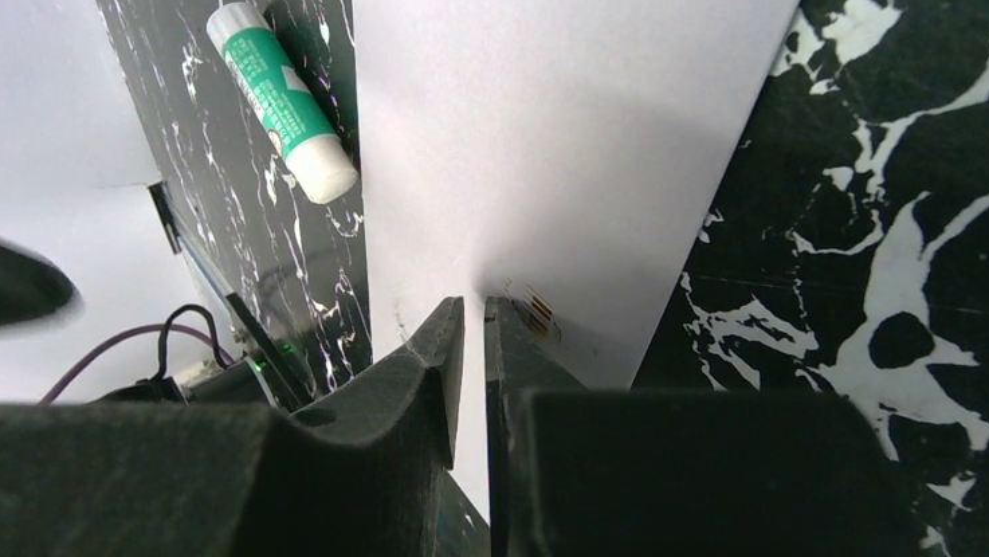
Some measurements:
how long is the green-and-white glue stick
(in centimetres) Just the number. 7.6
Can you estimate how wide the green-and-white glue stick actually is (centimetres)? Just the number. 1.8
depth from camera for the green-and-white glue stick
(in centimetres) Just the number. 18.4
